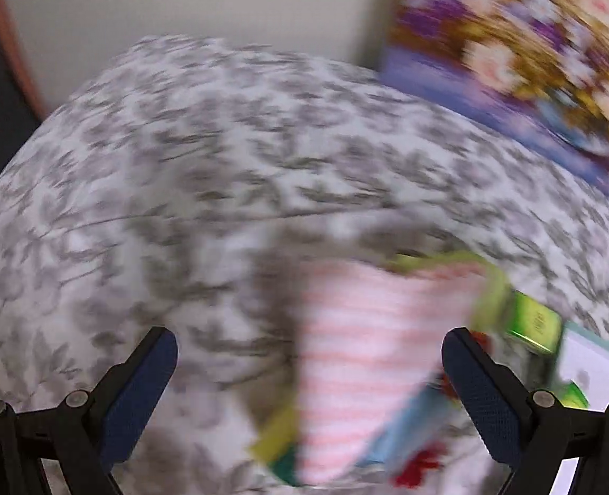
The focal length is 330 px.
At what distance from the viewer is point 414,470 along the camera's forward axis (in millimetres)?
202

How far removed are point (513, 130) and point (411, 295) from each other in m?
0.361

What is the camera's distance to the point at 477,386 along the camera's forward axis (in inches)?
3.23

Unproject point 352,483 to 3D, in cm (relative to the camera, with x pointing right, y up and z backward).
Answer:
(3.9, -19.5, -21.4)

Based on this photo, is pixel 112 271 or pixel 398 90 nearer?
pixel 112 271

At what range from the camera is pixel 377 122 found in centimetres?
39.3

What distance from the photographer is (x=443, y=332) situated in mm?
196

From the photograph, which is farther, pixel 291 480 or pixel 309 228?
pixel 309 228

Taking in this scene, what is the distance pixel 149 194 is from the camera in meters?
0.333

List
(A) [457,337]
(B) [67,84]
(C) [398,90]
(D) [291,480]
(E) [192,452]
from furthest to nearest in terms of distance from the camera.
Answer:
(B) [67,84]
(C) [398,90]
(E) [192,452]
(D) [291,480]
(A) [457,337]

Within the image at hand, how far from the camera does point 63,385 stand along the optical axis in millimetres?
233

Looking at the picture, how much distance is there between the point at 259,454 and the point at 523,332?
25.2 cm

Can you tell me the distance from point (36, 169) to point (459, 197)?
583mm

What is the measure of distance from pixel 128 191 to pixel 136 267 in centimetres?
10.2

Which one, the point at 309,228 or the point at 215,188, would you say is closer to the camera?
the point at 309,228

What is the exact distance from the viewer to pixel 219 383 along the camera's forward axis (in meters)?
0.250

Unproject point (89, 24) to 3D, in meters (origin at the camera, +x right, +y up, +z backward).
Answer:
(-0.549, 0.560, -0.538)

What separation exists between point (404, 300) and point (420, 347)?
33 millimetres

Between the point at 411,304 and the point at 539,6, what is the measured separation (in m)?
0.401

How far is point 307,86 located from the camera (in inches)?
16.60

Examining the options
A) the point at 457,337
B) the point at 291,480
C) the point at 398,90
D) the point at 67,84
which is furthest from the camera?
the point at 67,84

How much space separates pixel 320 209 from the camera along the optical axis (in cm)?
32.9

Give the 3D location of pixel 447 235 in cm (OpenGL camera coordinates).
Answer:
(15.1, 1.2, -32.0)
